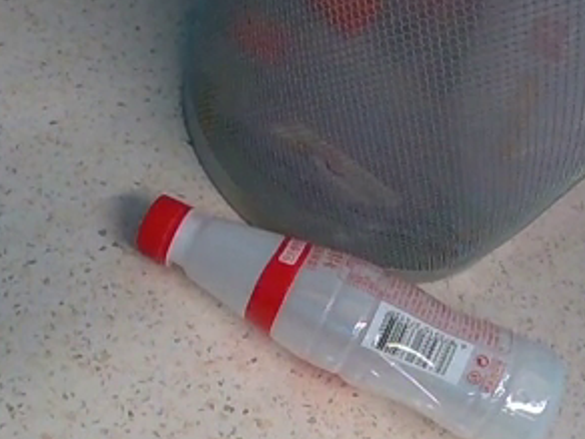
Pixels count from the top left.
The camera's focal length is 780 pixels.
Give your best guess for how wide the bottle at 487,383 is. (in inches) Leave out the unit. 1.9
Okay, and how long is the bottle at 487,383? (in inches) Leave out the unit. 8.0
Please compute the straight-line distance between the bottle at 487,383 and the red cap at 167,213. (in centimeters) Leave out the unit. 16.3
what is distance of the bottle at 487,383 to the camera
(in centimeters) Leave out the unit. 34.0
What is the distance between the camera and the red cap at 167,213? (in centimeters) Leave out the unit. 36.2
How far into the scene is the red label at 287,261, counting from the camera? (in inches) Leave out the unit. 13.9
